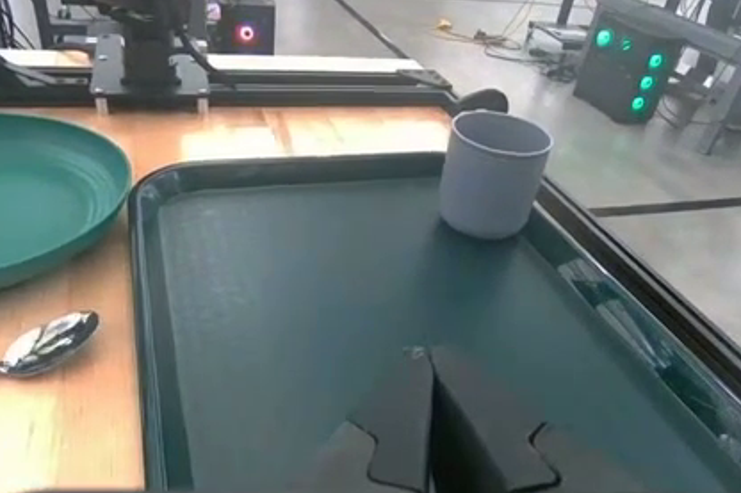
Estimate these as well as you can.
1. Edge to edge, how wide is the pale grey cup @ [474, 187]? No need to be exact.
84 millimeters.
